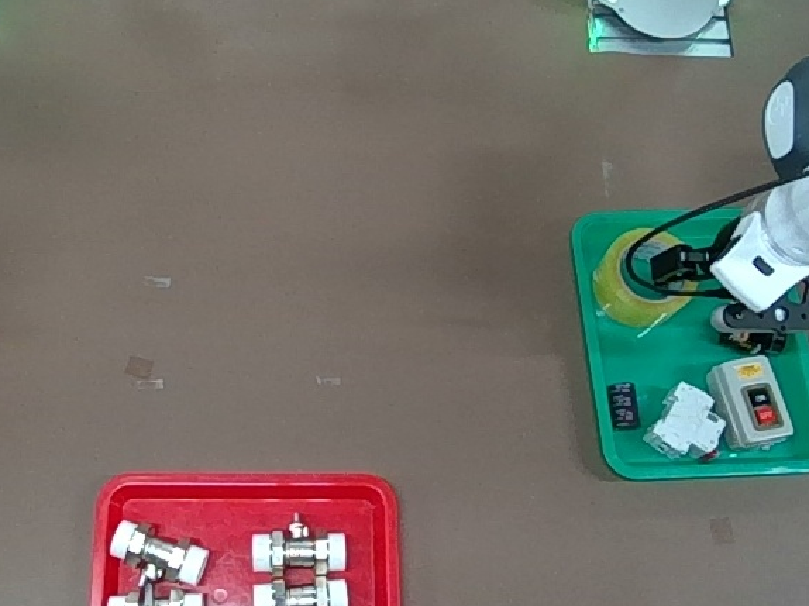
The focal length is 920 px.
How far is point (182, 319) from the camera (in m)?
1.135
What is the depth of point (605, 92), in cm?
123.0
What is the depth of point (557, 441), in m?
1.080
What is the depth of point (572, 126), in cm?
121.5
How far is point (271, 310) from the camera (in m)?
1.136
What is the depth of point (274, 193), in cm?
118.9
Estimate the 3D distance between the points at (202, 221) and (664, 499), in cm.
64.7
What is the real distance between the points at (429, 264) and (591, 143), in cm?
28.2
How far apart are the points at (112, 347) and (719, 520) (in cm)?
73.8
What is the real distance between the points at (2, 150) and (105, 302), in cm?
26.2
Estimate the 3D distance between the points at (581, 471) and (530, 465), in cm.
5.9
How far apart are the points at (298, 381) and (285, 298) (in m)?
0.110
